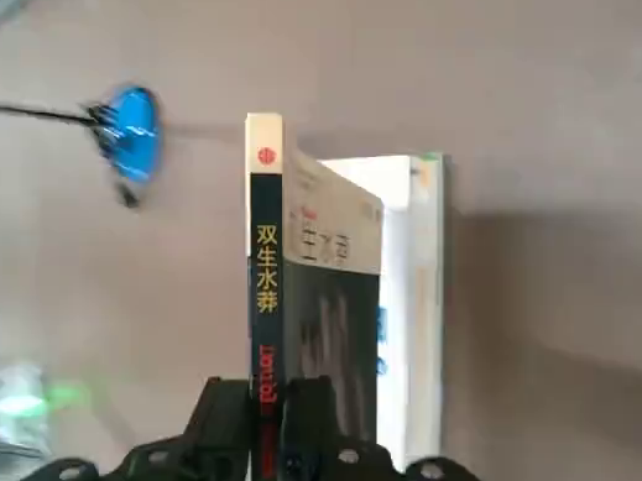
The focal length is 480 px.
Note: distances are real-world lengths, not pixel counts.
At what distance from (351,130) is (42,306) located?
1034mm

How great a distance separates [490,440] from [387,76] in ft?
0.955

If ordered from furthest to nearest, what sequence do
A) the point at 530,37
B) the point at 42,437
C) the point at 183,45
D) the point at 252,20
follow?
1. the point at 42,437
2. the point at 183,45
3. the point at 252,20
4. the point at 530,37

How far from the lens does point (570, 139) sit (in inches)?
11.85

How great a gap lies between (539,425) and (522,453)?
0.084 feet

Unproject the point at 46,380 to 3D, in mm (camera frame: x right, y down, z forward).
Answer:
(-693, 353, 1163)

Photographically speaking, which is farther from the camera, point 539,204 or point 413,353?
point 413,353

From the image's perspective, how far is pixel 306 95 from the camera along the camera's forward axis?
458 mm

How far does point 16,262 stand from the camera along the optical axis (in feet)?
4.182

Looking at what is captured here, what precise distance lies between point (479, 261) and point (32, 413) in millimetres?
1271

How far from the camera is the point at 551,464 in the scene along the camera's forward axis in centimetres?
32.1

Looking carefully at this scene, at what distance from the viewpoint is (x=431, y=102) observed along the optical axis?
0.366 metres

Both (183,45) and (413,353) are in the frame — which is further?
(183,45)

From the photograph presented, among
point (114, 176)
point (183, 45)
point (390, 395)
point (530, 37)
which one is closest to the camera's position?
point (530, 37)

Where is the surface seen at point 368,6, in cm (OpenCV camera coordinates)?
(3.9, -19.3, 40.0)

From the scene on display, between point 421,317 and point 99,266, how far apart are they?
693 mm

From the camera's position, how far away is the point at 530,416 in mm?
329

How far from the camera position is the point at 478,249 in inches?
13.68

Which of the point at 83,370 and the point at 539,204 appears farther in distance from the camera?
the point at 83,370

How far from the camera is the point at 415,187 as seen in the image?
1.091ft

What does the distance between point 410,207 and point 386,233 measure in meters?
0.026

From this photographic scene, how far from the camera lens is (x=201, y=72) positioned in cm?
57.9

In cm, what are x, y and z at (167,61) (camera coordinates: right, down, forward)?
(-20.4, -23.9, 63.1)
